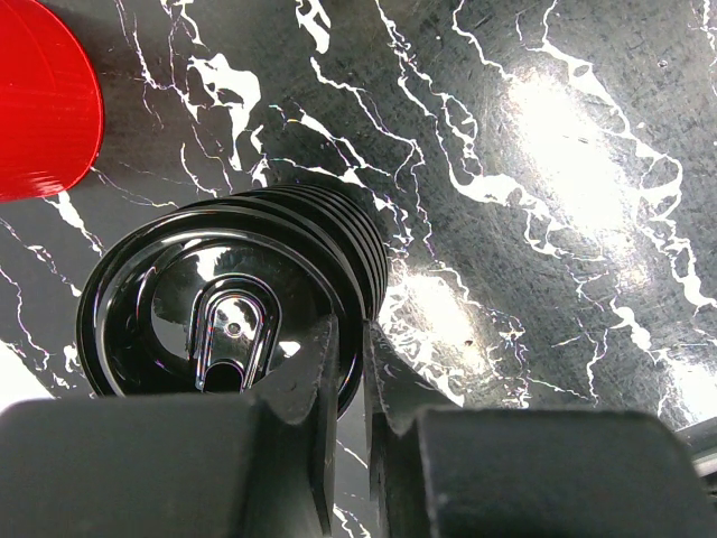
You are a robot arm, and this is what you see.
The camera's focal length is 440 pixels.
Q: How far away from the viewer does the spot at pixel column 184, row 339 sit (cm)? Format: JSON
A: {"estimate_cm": 15.8}
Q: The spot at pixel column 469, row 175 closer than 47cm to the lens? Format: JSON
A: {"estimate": true}
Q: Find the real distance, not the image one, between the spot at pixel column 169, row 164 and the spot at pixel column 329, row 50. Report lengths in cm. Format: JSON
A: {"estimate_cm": 10.5}
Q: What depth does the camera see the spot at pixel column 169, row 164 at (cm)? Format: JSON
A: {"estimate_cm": 23.8}
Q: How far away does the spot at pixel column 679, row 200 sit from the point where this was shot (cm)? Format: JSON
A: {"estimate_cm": 20.7}
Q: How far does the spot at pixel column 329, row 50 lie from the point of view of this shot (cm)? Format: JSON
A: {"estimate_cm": 20.8}
